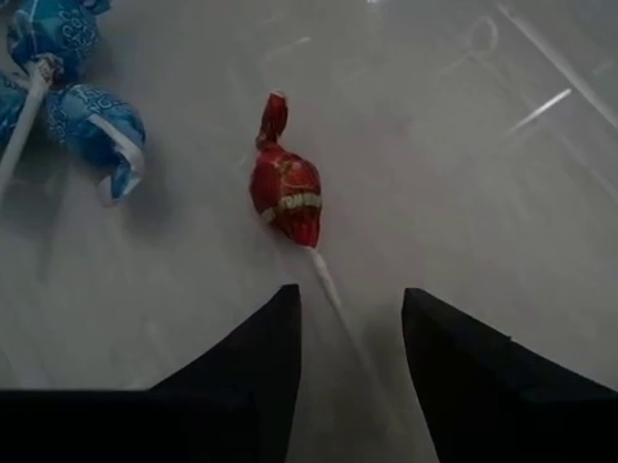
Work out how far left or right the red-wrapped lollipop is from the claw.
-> 1.8 centimeters to the left
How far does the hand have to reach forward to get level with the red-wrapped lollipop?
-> 0.7 centimeters
